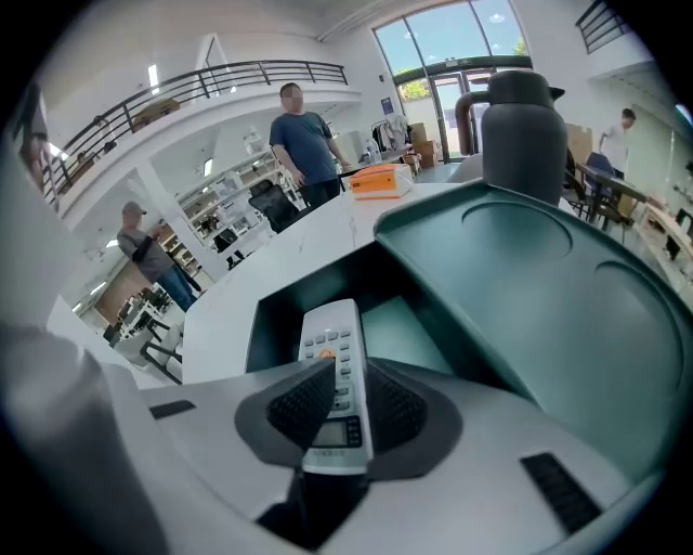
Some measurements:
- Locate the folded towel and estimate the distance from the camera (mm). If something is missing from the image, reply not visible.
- not visible
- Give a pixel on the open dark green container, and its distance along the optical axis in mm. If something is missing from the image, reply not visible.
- [394, 325], 136 millimetres
